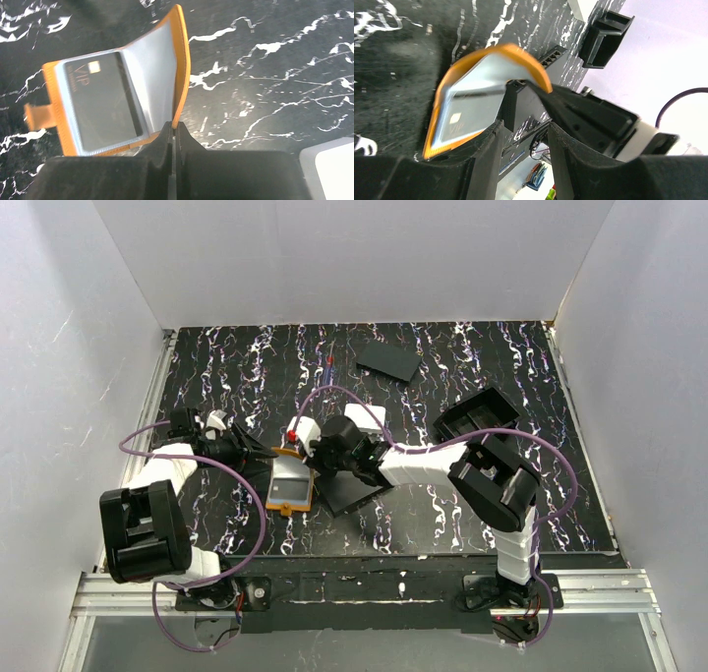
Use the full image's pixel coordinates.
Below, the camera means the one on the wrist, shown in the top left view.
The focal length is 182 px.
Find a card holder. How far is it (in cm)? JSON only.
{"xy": [157, 75], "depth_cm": 17.0}
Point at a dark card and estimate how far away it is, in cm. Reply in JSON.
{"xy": [102, 100], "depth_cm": 17.1}
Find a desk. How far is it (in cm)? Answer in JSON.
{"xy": [271, 62], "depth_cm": 20.4}
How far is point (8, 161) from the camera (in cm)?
17.1
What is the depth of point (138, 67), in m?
0.182
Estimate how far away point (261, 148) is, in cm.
19.3
